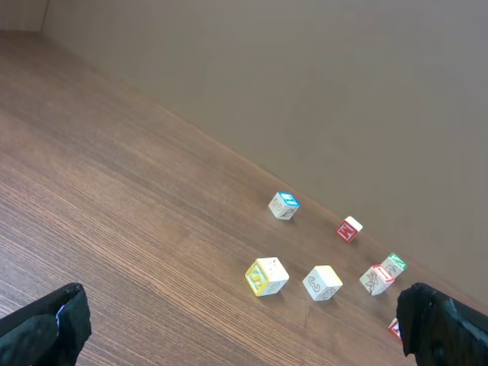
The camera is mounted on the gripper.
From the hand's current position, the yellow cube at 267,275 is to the right.
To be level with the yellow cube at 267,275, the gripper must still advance nineteen centimetres.
